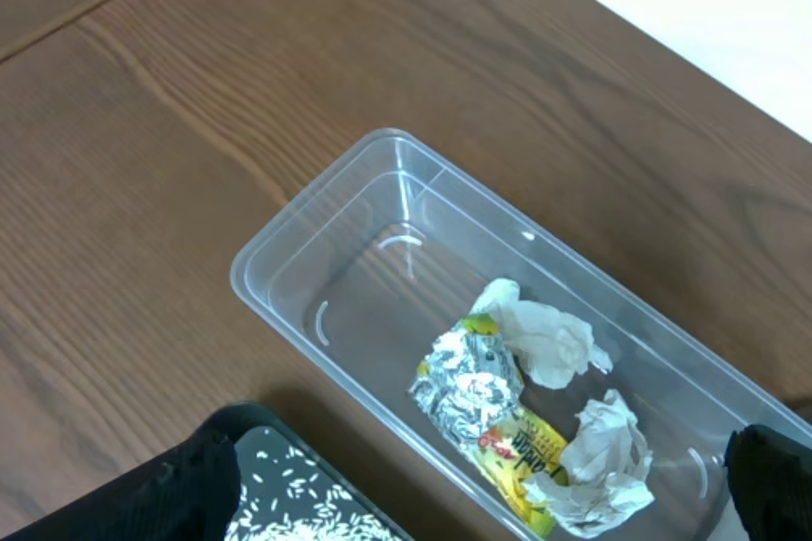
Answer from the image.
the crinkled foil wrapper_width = 6.6cm
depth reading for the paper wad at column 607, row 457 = 31.7cm
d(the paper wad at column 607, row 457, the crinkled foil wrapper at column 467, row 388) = 9.5cm
